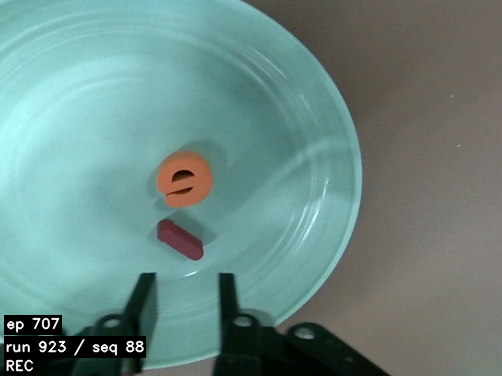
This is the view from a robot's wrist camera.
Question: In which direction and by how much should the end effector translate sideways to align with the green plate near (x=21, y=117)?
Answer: left: 6.8 centimetres

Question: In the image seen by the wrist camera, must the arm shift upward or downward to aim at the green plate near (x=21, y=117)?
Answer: up

